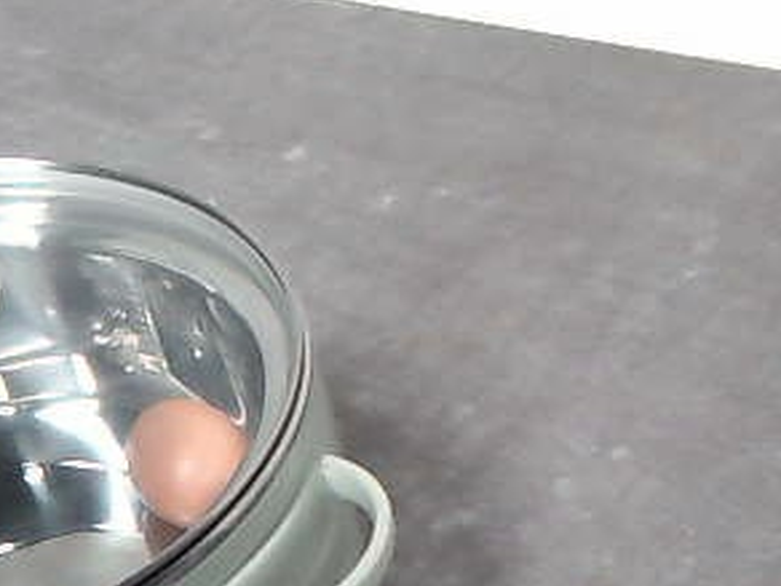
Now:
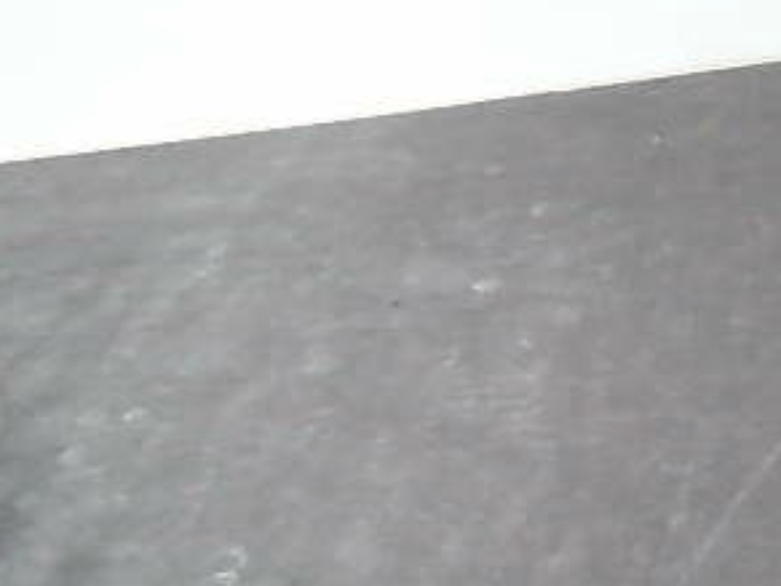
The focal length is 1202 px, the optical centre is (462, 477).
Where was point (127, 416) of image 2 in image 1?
[614, 453]
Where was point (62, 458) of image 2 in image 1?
[557, 487]
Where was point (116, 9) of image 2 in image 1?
out of view
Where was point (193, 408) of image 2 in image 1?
[676, 467]
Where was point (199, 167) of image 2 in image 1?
[690, 104]
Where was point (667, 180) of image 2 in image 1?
out of view
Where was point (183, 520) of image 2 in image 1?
out of view
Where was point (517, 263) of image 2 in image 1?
out of view
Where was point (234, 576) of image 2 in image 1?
out of view
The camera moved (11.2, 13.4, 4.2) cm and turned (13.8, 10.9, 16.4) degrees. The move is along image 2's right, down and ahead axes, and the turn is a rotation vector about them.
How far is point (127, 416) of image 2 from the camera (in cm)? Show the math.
Match in image 1: (614, 453)
Lens distortion: small
With the camera's turn undone = (614, 453) rotated by (-13.8, -10.9, -16.4) degrees = (416, 733)
Shift in y = 733 - 416 = 317 px
Pixels from centre = 733 - 477 = 256 px
Depth = (focal length * move down - pixels from centre * move ahead) / shift = (1202 * 13.4 - 256 * 4.2) / 317 = (16106.8 - 1075.2) / 317 = 15031.6 / 317 = 47.4 cm
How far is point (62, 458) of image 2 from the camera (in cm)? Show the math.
Match in image 1: (557, 487)
Lens distortion: small
With the camera's turn undone = (557, 487) rotated by (-13.8, -10.9, -16.4) degrees = (370, 785)
Shift in y = 785 - 458 = 327 px
Pixels from centre = 785 - 477 = 308 px
Depth = (focal length * move down - pixels from centre * move ahead) / shift = (1202 * 13.4 - 308 * 4.2) / 327 = (16106.8 - 1293.6) / 327 = 14813.2 / 327 = 45.3 cm
